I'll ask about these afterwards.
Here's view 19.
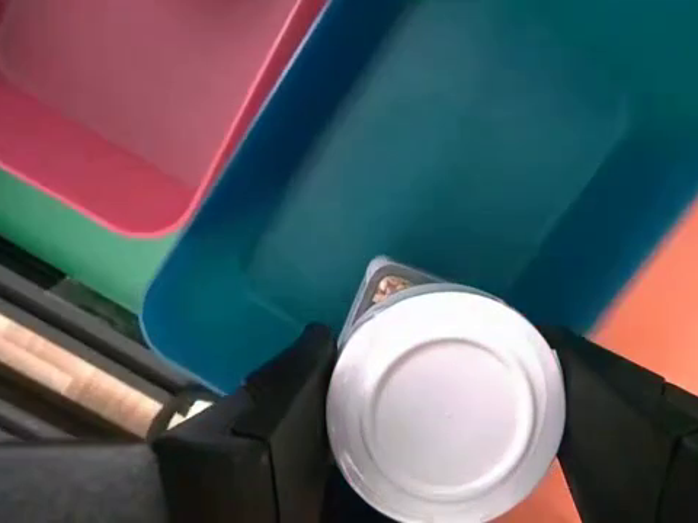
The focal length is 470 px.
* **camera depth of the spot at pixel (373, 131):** 200mm
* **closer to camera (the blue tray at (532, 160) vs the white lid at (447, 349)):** the white lid
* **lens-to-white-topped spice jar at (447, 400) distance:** 83mm
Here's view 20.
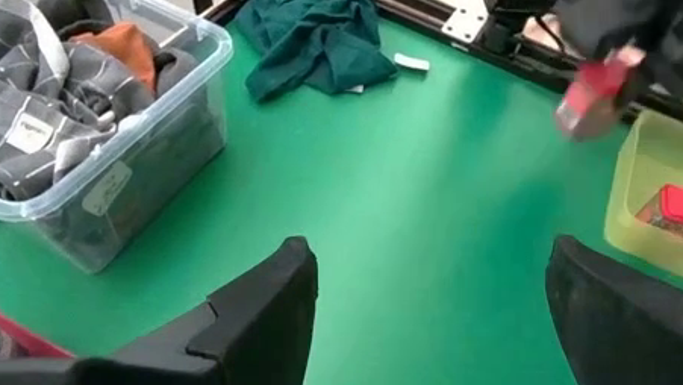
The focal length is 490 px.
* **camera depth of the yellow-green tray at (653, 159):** 622mm
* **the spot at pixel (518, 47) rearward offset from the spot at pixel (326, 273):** 202mm
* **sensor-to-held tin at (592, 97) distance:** 484mm
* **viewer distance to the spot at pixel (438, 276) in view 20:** 522mm
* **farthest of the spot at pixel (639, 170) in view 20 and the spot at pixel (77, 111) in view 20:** the spot at pixel (639, 170) in view 20
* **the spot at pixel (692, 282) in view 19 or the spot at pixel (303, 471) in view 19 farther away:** the spot at pixel (692, 282) in view 19
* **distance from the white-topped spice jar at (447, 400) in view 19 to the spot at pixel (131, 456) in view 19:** 58mm
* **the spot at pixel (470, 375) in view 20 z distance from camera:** 466mm
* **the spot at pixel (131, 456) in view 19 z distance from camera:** 36mm
